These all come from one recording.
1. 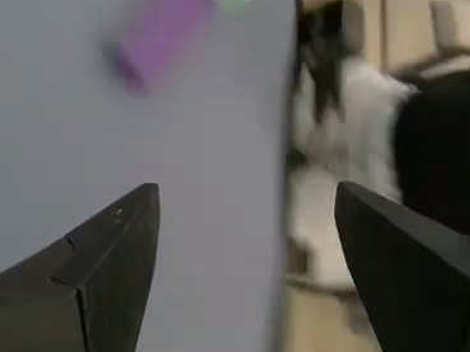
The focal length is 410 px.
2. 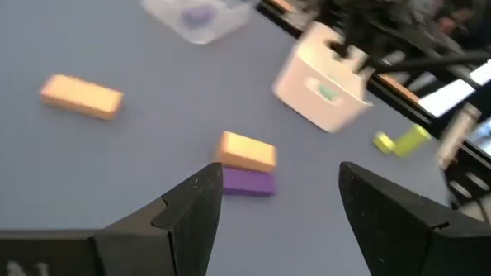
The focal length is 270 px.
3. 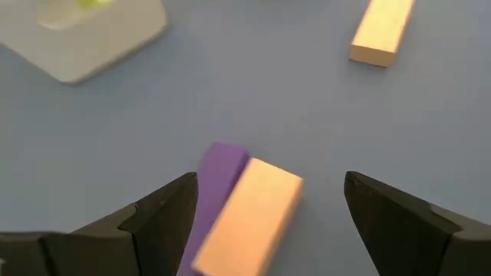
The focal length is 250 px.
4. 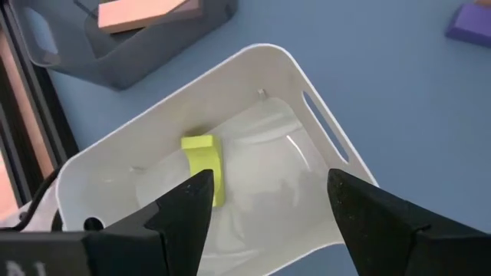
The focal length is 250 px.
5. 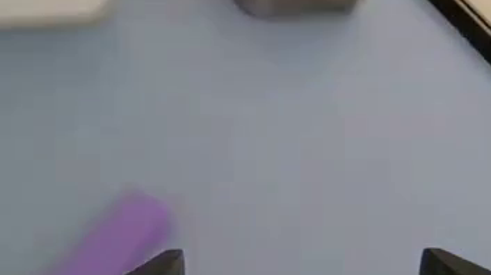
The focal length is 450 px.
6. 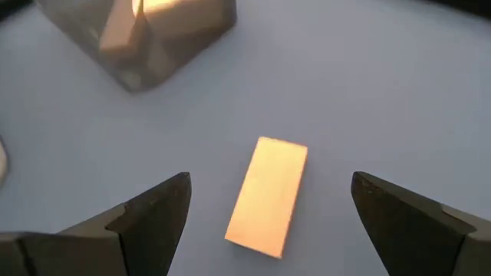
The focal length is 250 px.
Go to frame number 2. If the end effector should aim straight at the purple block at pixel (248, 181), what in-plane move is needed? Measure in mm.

About 17 millimetres to the left and 92 millimetres down.

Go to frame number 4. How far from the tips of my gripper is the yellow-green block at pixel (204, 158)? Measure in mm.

Roughly 128 millimetres.

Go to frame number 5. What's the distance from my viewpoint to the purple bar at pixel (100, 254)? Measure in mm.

206 millimetres, roughly.

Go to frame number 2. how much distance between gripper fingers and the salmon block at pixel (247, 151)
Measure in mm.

Something like 180 millimetres.

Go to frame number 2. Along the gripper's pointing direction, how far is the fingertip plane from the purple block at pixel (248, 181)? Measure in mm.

Roughly 150 millimetres ahead of the tips.

